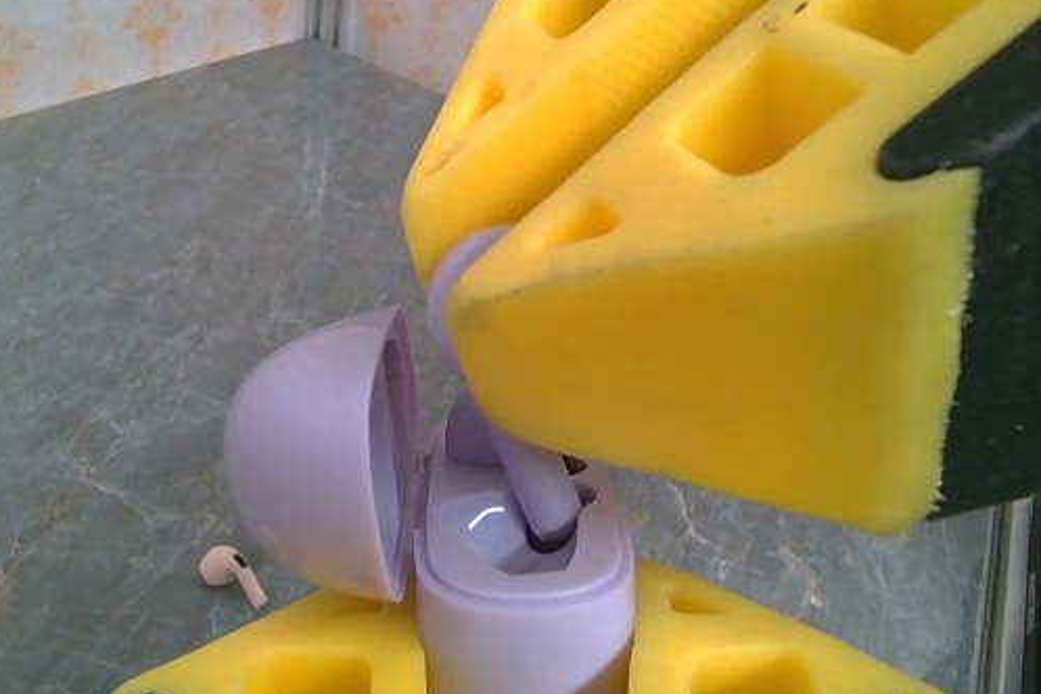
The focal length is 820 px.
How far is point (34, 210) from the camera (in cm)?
51.9
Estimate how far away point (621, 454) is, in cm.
7.0
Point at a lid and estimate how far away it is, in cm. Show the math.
Position in the image: (322, 417)
Endpoints: (321, 329), (321, 584)
Span in pixels = 584 - 329 = 255 px
Actual span ≈ 2.3 cm
Depth = focal length · actual span / span in pixels = 820 · 2.3 / 255 = 7.4 cm
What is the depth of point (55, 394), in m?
0.404
